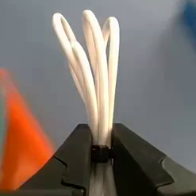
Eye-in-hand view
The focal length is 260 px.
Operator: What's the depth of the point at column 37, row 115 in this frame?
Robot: 284mm
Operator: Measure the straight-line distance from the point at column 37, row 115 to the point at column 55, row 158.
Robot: 217mm
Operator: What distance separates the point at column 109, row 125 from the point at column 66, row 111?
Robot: 188mm
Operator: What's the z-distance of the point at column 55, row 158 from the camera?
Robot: 74mm
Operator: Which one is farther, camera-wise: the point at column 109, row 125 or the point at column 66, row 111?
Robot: The point at column 66, row 111
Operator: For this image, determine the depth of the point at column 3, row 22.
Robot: 340mm
